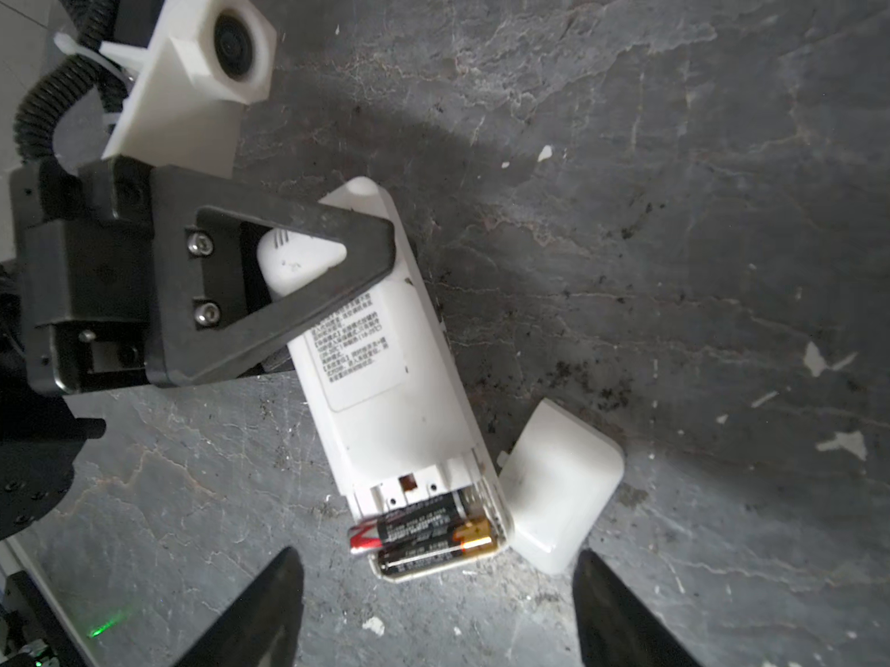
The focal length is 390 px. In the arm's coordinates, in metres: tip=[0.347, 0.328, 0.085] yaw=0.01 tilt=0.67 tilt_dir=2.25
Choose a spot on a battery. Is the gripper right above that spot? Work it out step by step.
Battery: pixel (411, 523)
Going straight down, the gripper lands at: (483, 514)
Offset right in the picture ~ -0.023 m
Offset up in the picture ~ -0.004 m
Picture right, in the arm's axes = (cos(yaw), sin(yaw)) = (cos(0.01), sin(0.01)) = (1.000, 0.010)
Picture up, in the arm's axes = (-sin(yaw), cos(yaw)) = (-0.010, 1.000)
Move = offset right * picture right + offset up * picture up = -0.023 * (1.000, 0.010) + (-0.004) * (-0.010, 1.000) = (-0.023, -0.004) m
Target = tip + move = (0.347, 0.328) + (-0.023, -0.004) = (0.324, 0.324) m
Distance to move = sqrt((-0.023)**2 + (-0.004)**2) = 0.023 m
Lined up (within 0.02 m)? 0.023 >= 0.02, so no
